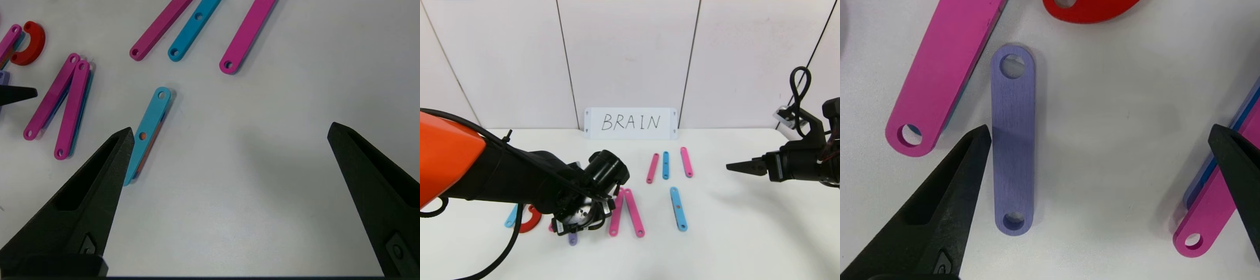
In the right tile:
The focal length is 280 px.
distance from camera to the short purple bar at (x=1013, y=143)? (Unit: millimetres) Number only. 126
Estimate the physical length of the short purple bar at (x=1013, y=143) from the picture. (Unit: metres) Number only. 0.088
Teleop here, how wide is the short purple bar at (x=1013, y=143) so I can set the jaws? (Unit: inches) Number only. 0.7
